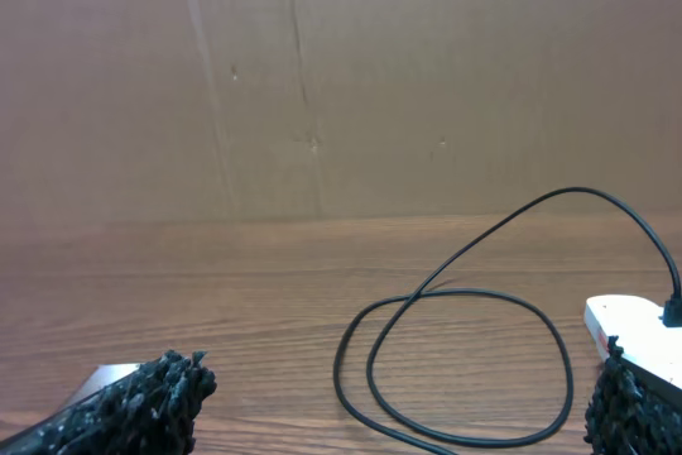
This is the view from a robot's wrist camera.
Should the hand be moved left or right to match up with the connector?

right

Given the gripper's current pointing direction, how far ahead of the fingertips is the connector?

around 16.2 cm

